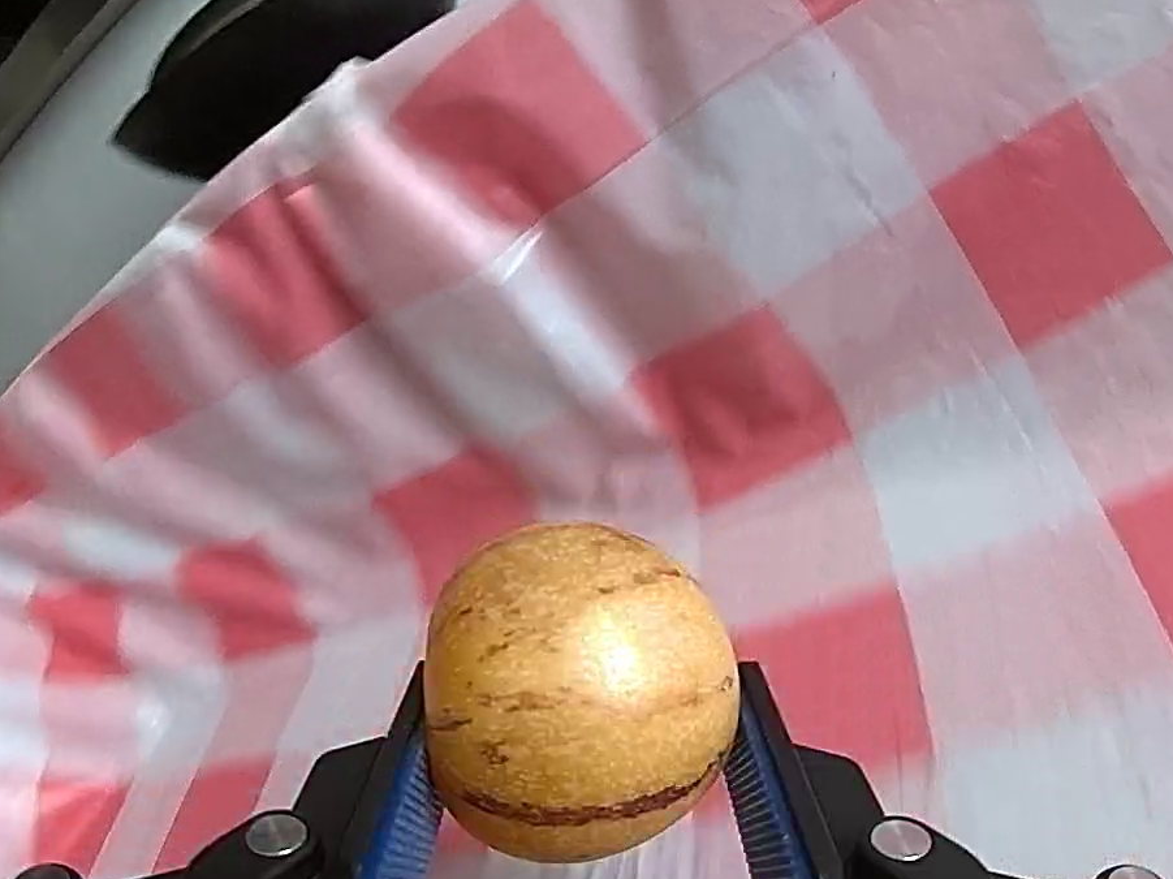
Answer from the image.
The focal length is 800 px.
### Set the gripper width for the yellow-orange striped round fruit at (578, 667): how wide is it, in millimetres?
40 mm

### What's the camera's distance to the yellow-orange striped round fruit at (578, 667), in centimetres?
9.5 cm

